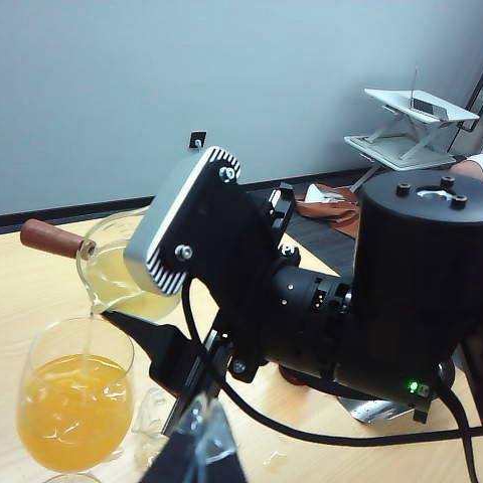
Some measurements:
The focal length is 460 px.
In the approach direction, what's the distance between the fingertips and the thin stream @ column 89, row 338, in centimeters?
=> About 17.9 cm, forward only.
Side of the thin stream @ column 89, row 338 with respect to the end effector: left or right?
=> The answer is left.
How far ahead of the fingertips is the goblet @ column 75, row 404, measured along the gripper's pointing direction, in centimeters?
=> The goblet @ column 75, row 404 is 13.5 cm ahead.
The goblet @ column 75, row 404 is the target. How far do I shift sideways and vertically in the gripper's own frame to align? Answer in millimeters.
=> The in-plane displacement from the gripper axis to the goblet @ column 75, row 404 amounts to 98 mm to the left and 147 mm down.
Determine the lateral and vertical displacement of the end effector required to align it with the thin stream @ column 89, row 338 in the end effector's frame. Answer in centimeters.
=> Go 10.2 cm to the left and 13.2 cm down.
